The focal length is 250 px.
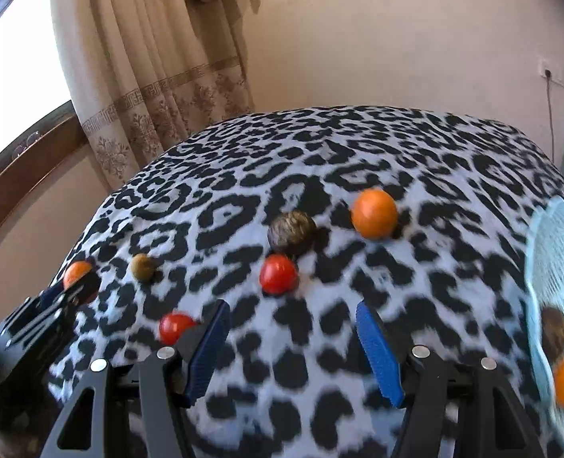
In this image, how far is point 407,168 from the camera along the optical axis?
0.245 metres

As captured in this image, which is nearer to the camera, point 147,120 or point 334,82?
point 147,120

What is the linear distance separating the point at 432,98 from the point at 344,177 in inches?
37.99

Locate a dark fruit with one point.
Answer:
(555,332)

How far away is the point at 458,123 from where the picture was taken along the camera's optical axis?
31.8cm

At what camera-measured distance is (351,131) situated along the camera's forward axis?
1.123 ft

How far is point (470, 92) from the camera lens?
70.0 cm

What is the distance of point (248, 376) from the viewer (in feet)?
0.445

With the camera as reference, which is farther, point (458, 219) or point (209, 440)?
point (458, 219)

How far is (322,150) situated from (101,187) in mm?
742

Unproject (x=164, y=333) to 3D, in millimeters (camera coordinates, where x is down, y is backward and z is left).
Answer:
(73, -150, 85)

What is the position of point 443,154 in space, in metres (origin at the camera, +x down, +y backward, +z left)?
(-0.099, -0.256, -0.206)

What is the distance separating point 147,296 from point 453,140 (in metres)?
0.433

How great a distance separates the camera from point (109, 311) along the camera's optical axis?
0.648 feet

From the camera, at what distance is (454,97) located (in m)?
0.757

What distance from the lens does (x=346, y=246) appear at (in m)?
0.195

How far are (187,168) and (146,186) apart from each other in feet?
0.244

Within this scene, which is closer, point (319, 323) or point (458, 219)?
point (319, 323)
